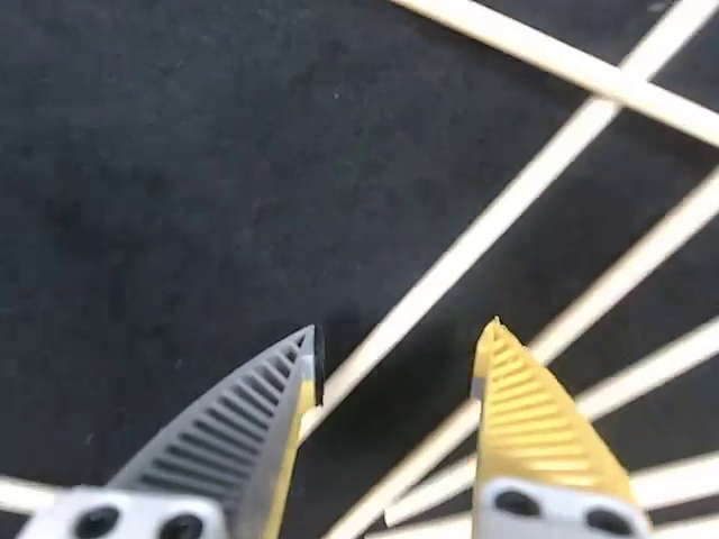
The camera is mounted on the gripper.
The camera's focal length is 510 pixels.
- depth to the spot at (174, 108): 11.0 cm
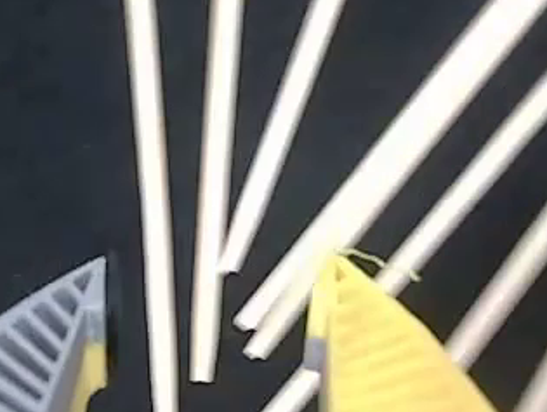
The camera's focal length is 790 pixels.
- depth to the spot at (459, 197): 25.0 cm
